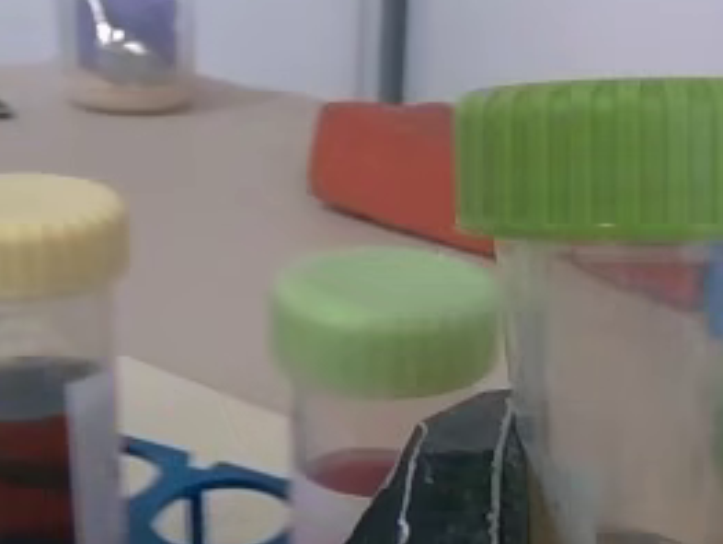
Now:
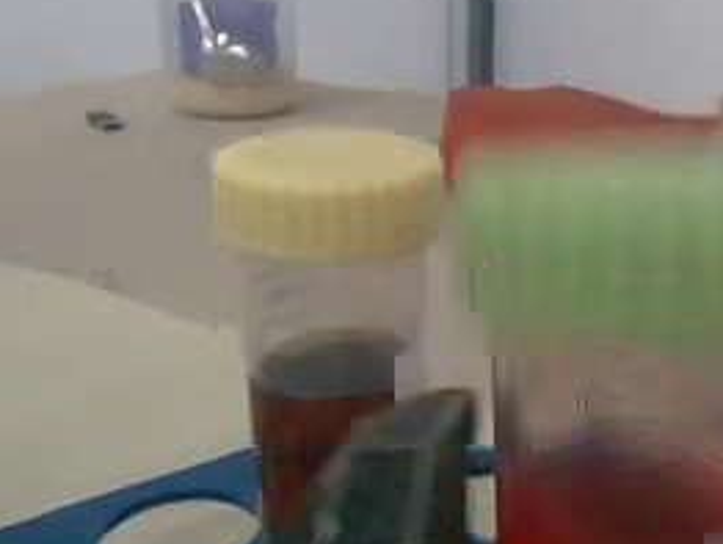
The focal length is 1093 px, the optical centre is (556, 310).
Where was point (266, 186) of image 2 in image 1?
out of view
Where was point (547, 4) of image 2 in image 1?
[457, 16]
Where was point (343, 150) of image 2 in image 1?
[44, 196]
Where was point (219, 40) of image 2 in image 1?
[115, 35]
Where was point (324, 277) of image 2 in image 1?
[9, 312]
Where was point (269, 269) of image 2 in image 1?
out of view
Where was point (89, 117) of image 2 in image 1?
out of view
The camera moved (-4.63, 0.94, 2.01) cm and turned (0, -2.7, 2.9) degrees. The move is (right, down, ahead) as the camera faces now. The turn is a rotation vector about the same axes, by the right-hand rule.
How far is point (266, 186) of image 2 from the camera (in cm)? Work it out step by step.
In image 1: out of view, so can't triangulate
Depth by eye ≈ 15.6 cm
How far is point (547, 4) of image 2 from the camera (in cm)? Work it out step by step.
In image 1: (457, 16)
Lens distortion: small
Without the rotation = (457, 16) rotated by (0, 2.7, -2.9) degrees = (494, 21)
Disparity in x = 494 - 547 = -53 px
Pixels from centre = 494 - 556 = -62 px
Depth = (focal length × move right - pixels from centre × move ahead) / disparity = (1093 × (-4.63) - (-62) × 2.01) / (-53) = (-5060.59 - (-124.62)) / (-53) = -4935.97 / (-53) = 93.1 cm
